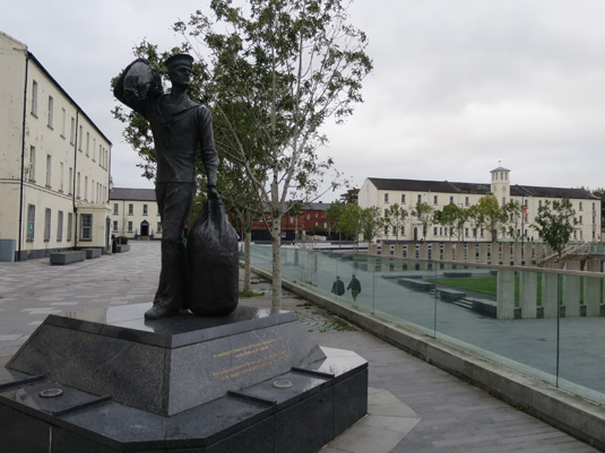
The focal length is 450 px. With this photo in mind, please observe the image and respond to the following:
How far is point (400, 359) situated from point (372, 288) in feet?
9.86

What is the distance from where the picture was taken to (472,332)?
644 cm

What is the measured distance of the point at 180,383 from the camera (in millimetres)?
3448

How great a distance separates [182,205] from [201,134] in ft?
2.57

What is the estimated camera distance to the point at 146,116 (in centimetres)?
487

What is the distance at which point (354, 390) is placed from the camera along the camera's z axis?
453cm

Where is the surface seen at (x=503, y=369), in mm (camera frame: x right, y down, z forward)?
(2461, 1756, 5513)

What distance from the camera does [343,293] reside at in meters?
11.6

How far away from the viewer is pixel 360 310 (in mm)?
10334

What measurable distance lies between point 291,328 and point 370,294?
18.0 ft

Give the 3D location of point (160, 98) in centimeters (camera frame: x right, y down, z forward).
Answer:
(-153, -137, 484)

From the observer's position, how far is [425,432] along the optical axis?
14.1ft

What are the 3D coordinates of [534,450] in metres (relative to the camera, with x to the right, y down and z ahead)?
(2.04, 1.97, 3.96)

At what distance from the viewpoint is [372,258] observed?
32.2 feet

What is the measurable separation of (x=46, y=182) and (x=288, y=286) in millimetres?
20162

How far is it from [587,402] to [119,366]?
4375 mm

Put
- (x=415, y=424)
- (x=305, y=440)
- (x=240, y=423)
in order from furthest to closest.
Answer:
(x=415, y=424) → (x=305, y=440) → (x=240, y=423)

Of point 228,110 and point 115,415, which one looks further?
point 228,110

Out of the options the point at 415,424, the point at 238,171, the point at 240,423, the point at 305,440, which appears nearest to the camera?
the point at 240,423

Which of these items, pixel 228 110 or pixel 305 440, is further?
pixel 228 110

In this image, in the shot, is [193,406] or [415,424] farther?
[415,424]

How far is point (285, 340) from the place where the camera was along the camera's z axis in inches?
183

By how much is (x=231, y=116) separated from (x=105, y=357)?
7872 millimetres
